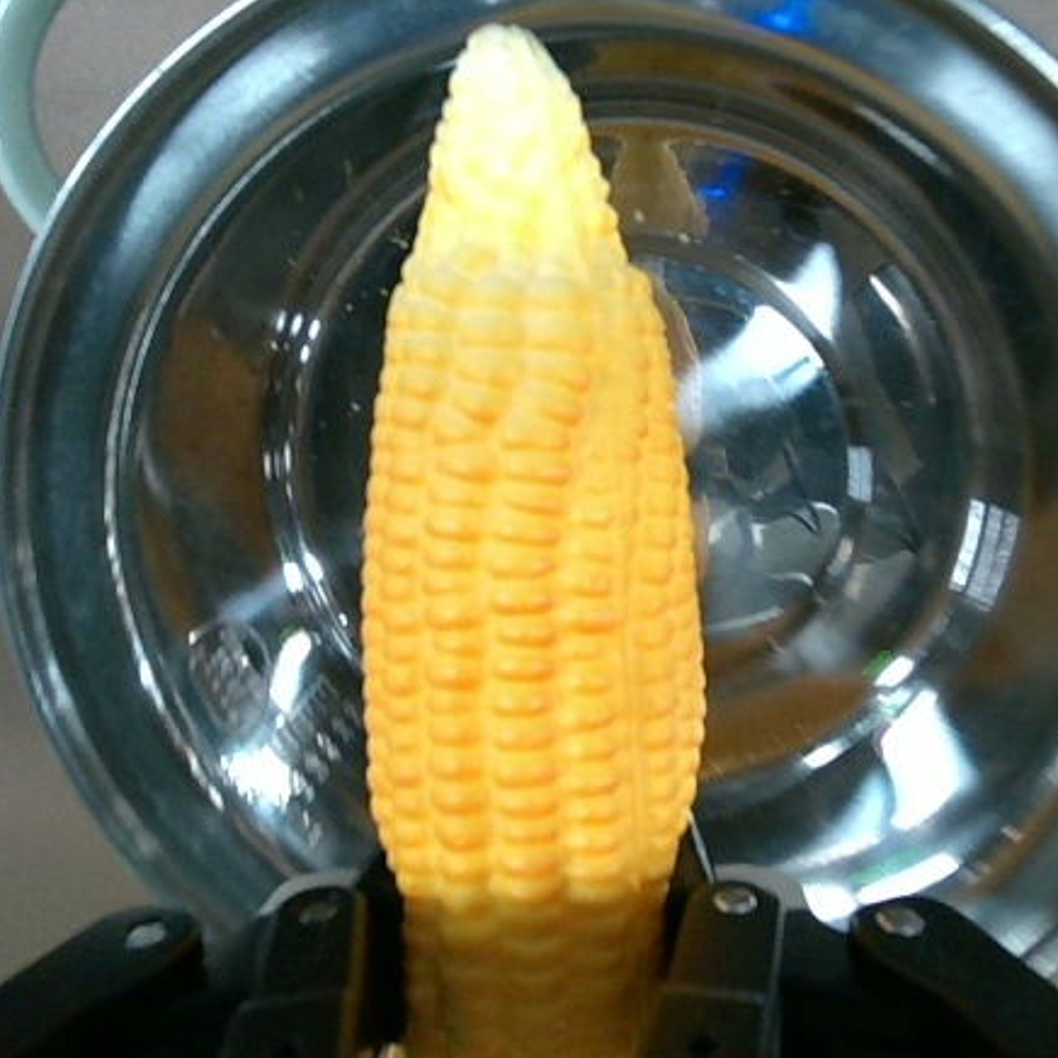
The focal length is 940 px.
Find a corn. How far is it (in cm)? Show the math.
Position in the image: (532, 598)
Edge pixels: (362, 542), (692, 542)
Span in pixels = 692 - 362 = 330 px
Actual span: about 4.3 cm
Depth = focal length * actual span / span in pixels = 940 * 4.3 / 330 = 12.2 cm
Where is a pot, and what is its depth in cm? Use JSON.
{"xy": [998, 503], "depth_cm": 20.9}
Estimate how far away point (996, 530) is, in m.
0.211
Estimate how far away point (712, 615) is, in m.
0.250
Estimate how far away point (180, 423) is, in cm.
19.5
